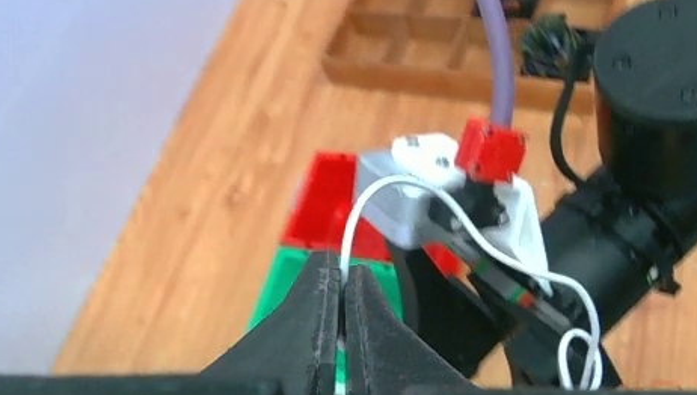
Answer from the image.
How far back from the lens is point <267, 261> (inches)?
=> 30.5 inches
Estimate the camera's range to point <534, 74>. [inches]
=> 29.0 inches
How far apart, point to point, are point <201, 192> and point <343, 198> (inches)?
=> 8.2 inches
Seen from the camera, which is farther off, point <343, 198> or point <285, 2>?
=> point <285, 2>
Determine whether point <38, 166> is positioned farther from the camera than point <201, 192>. (Y/N)
=> N
Tell me the distance from the viewpoint to point <539, 127>. [inches]
=> 29.7 inches
